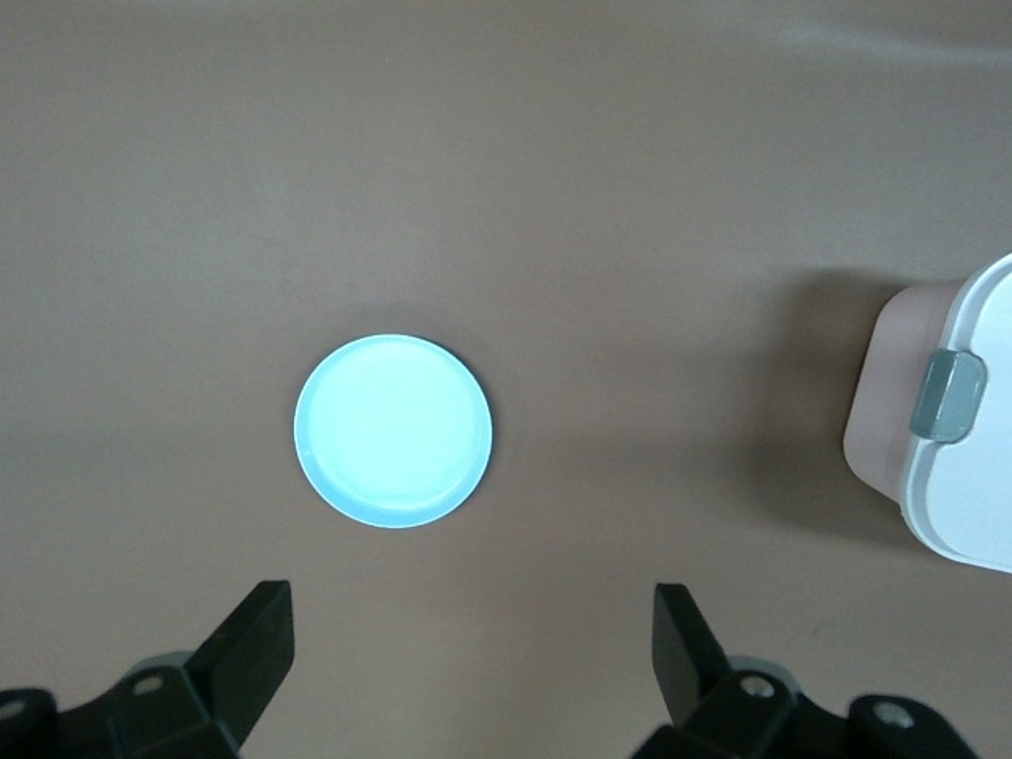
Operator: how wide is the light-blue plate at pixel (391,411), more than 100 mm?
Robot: Yep
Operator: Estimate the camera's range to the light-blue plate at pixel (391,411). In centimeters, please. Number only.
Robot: 58.8
